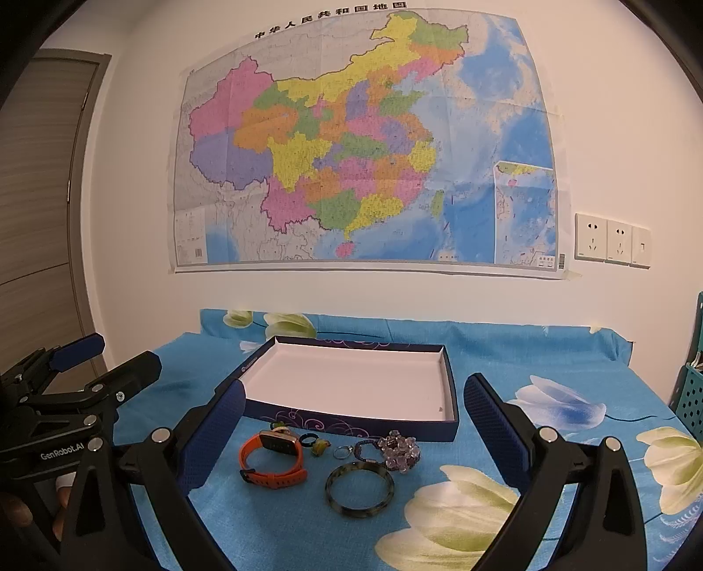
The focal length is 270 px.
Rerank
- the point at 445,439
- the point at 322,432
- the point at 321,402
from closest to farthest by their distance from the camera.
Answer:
the point at 445,439 → the point at 322,432 → the point at 321,402

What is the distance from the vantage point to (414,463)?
0.22 meters

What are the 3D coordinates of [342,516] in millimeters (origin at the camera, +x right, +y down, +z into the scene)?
(-9, 177, 174)

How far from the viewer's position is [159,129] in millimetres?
539

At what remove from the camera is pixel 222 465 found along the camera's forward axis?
0.715ft

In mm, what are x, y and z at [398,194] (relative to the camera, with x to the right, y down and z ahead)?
(80, -193, 445)

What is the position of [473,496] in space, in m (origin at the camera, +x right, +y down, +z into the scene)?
(0.106, 0.170, 0.176)

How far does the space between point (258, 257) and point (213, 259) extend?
140mm

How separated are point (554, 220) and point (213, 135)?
30.38 inches

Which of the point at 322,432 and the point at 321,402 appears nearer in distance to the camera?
the point at 322,432

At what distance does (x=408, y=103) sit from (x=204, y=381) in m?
0.60

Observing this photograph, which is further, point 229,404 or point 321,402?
point 321,402

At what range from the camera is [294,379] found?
1.276 ft

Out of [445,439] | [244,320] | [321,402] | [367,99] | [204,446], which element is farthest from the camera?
[244,320]

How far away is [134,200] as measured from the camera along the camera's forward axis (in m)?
0.63

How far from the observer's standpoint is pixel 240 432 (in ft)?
0.90

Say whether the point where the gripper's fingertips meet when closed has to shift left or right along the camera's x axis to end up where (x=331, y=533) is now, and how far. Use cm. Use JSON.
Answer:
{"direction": "left", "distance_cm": 1.8}

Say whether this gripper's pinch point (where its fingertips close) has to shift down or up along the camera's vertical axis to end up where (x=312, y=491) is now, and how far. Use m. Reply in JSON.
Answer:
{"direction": "down", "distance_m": 0.134}

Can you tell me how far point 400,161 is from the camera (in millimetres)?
426

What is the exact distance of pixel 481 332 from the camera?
45.2cm

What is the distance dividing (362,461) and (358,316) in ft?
1.06

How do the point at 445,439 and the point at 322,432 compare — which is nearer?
the point at 445,439

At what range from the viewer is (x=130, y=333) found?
31.58 inches

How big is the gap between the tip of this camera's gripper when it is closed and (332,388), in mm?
252

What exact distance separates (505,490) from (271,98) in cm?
74.7

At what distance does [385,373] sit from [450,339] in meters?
0.15

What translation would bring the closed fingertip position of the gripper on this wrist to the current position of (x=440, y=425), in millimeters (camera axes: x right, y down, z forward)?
(89, 88, 118)
